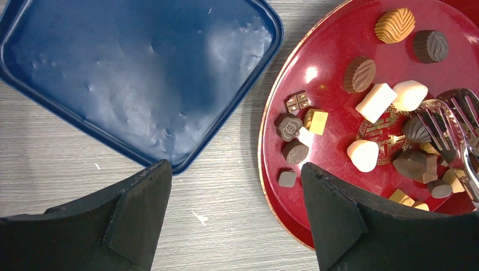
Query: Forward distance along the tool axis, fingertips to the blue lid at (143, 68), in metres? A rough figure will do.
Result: Approx. 0.11 metres.
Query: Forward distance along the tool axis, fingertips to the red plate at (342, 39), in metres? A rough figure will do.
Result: Approx. 0.14 metres.
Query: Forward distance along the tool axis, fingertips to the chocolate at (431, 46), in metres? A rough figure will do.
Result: Approx. 0.14 metres.
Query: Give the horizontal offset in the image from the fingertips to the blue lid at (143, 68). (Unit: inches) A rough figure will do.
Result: Maybe 3 inches to the left.
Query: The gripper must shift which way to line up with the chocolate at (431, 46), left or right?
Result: Easy: right.
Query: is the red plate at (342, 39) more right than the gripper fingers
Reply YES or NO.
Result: YES.
